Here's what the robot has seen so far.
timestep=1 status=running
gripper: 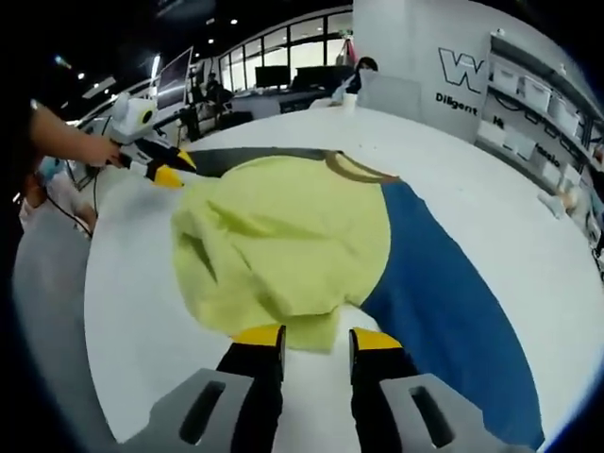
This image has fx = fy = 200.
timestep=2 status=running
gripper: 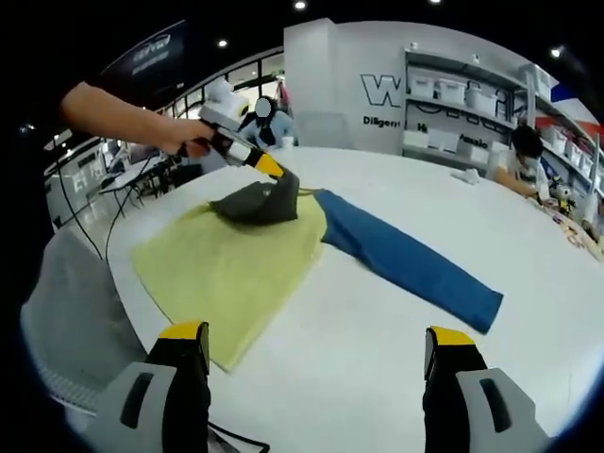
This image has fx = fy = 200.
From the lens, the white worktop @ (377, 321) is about twenty centimetres away.
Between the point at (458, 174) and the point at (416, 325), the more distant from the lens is the point at (458, 174).
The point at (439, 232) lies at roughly thirty-four centimetres from the camera.
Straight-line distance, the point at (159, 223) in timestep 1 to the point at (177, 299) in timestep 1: fifteen centimetres.
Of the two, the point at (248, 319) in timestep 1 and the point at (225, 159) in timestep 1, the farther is the point at (225, 159) in timestep 1.
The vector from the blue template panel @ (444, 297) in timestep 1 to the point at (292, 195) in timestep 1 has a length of twenty-one centimetres.
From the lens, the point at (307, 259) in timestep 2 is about twenty-nine centimetres away.
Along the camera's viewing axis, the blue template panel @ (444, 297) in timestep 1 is fourteen centimetres out.
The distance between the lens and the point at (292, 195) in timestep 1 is twenty-five centimetres.
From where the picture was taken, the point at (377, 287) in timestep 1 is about fifteen centimetres away.
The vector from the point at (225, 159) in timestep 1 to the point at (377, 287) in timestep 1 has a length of thirty-eight centimetres.
